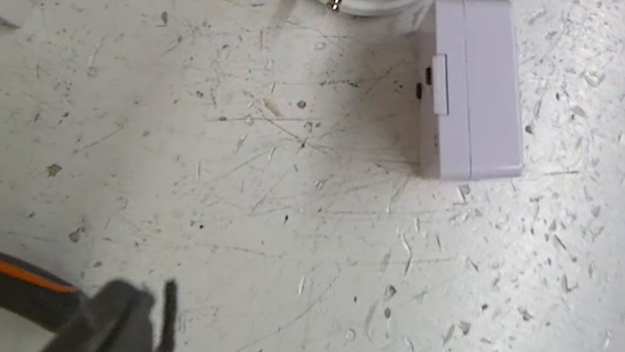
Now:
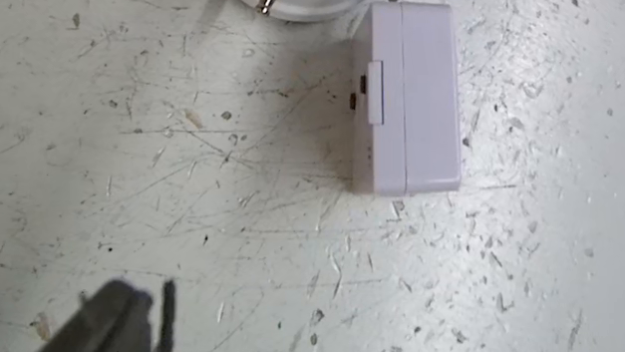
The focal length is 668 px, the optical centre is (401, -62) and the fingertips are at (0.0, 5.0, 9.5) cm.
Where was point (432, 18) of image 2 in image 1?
[492, 13]
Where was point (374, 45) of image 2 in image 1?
[438, 39]
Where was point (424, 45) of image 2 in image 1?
[485, 39]
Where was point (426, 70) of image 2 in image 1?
[487, 62]
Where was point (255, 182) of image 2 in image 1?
[329, 167]
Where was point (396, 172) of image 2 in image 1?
[461, 159]
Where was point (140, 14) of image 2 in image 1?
[220, 11]
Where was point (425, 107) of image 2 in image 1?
[487, 98]
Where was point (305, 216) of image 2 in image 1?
[376, 199]
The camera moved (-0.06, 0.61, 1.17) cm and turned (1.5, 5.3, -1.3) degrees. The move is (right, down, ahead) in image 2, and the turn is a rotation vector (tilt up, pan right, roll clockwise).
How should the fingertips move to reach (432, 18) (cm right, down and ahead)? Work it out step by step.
In image 1: (492, 13)
Lens distortion: small
With the camera's turn undone = (492, 13) rotated by (-1.5, -5.3, 1.3) degrees = (428, 31)
Disparity in y = 31 - 18 = 13 px
Pixels from centre = 31 - (-62) = 93 px
Depth = (focal length * move down - pixels from centre * move ahead) / disparity = (668 * 0.61 - 93 * 1.17) / 13 = (407.48 - 108.81) / 13 = 298.67 / 13 = 23.0 cm
Right of the camera ~ 1.0 cm
Down from the camera ~ 2.6 cm
Offset = (right, down, depth) - fingertips = (1.0, 2.6, 23.0) - (0.0, 5.0, 9.5) = (1.0, -2.4, 13.5) cm
Between the fingers? no
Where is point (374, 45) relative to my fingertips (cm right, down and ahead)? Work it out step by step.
In image 1: (438, 39)
Lens distortion: small
With the camera's turn undone = (438, 39) rotated by (-1.5, -5.3, 1.3) degrees = (374, 57)
Disparity in y = 57 - 45 = 12 px
Pixels from centre = 57 - (-62) = 119 px
Depth = (focal length * move down - pixels from centre * move ahead) / disparity = (668 * 0.61 - 119 * 1.17) / 12 = (407.48 - 139.23) / 12 = 268.25 / 12 = 22.4 cm
Right of the camera ~ -0.9 cm
Down from the camera ~ 3.3 cm
Offset = (right, down, depth) - fingertips = (-0.9, 3.3, 22.4) - (0.0, 5.0, 9.5) = (-0.9, -1.7, 12.9) cm
Between the fingers? no
